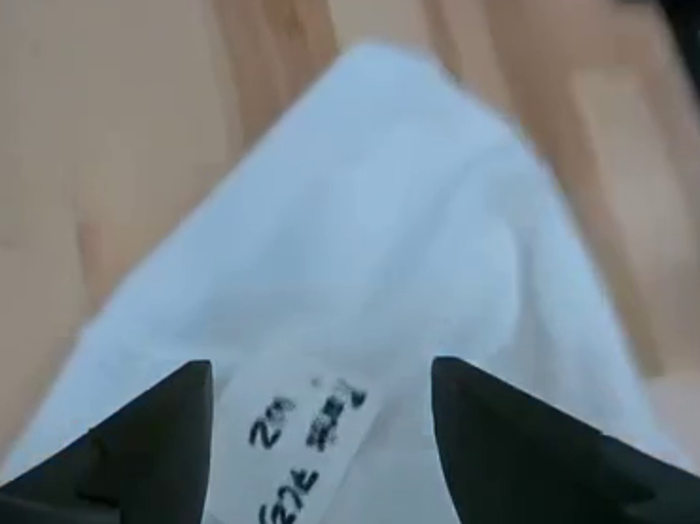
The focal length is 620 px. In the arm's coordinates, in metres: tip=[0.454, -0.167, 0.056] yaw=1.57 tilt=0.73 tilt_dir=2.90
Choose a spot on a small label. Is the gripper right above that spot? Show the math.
Small label: at (305, 451)
Going straight down, the gripper lands at: (275, 425)
Offset right in the picture ≈ 0.008 m
Offset up in the picture ≈ -0.006 m
Picture right, in the arm's axes = (cos(yaw), sin(yaw)) = (cos(1.57), sin(1.57)) = (0.001, 1.000)
Picture up, in the arm's axes = (-sin(yaw), cos(yaw)) = (-1.000, 0.001)
Move = offset right · picture right + offset up · picture up = 0.008 · (0.001, 1.000) + (-0.006) · (-1.000, 0.001) = (0.006, 0.008) m
New position = tip + move = (0.454, -0.167) + (0.006, 0.008) = (0.460, -0.159) m
Length of the move = √(0.006² + 0.008²) = 0.010 m
Lined up (within 0.02 m)? 0.010 < 0.02, so yes
